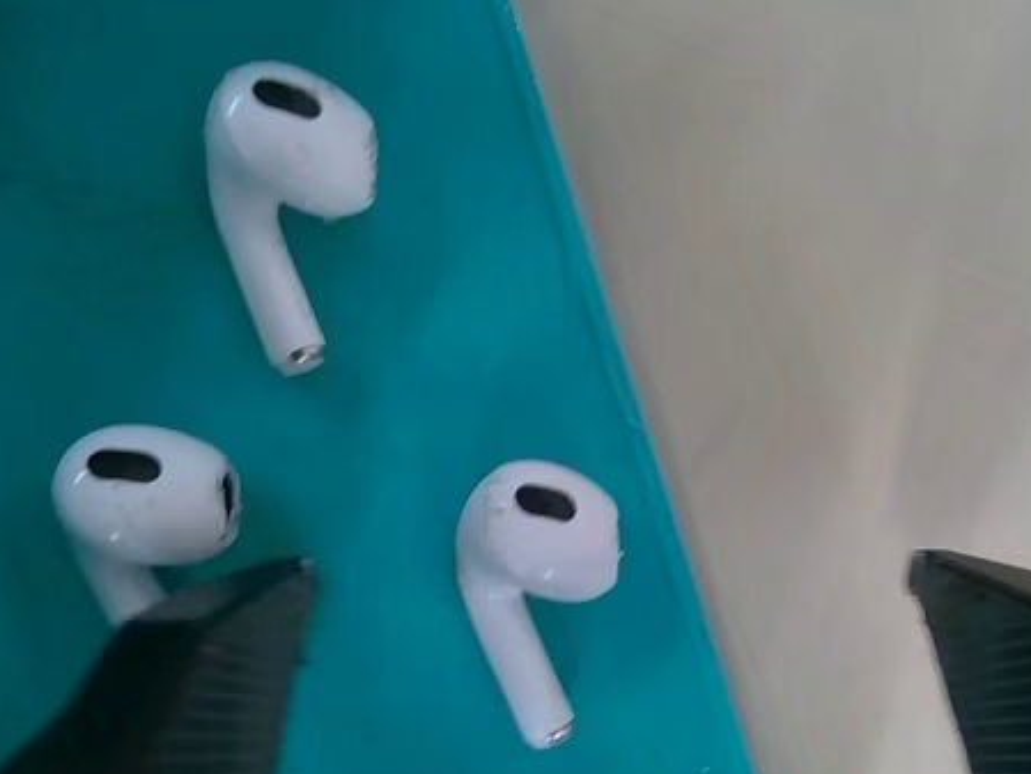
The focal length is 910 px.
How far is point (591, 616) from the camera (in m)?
0.12
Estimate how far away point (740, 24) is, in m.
0.13
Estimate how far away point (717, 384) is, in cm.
13.6
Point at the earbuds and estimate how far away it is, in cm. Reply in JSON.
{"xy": [529, 559], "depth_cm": 10.7}
